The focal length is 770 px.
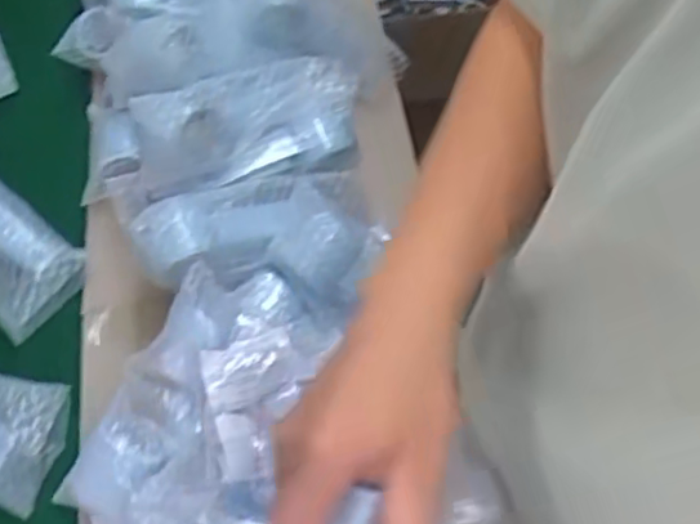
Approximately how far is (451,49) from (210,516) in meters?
1.12

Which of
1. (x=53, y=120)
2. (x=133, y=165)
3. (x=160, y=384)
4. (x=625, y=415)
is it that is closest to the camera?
(x=625, y=415)

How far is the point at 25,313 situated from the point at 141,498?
9.60 inches

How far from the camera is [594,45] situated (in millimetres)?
301

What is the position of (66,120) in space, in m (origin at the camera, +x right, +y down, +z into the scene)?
(-0.344, -0.172, 0.897)

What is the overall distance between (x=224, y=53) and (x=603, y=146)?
0.48m

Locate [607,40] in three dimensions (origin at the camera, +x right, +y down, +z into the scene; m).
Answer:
(0.093, -0.081, 0.292)

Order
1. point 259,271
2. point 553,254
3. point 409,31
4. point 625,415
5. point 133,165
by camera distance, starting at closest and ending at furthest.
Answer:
1. point 625,415
2. point 553,254
3. point 259,271
4. point 133,165
5. point 409,31

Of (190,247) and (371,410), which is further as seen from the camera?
(190,247)

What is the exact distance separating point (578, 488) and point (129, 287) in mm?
471

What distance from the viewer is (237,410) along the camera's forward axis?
21.85 inches

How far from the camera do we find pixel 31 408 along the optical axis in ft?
2.00

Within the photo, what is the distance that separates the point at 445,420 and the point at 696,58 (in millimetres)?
173

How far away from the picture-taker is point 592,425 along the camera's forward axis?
13.47 inches

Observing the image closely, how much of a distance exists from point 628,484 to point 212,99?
1.478 ft

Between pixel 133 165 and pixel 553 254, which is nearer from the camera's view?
pixel 553 254

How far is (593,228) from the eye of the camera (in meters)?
0.30

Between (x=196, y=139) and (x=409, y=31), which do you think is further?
(x=409, y=31)

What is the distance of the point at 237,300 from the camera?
0.63m

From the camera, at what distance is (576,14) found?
0.30 metres

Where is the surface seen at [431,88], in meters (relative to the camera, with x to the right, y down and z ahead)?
(0.147, -0.322, 1.443)

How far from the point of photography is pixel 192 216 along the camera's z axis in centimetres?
62.5

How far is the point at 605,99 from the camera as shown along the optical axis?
11.19 inches
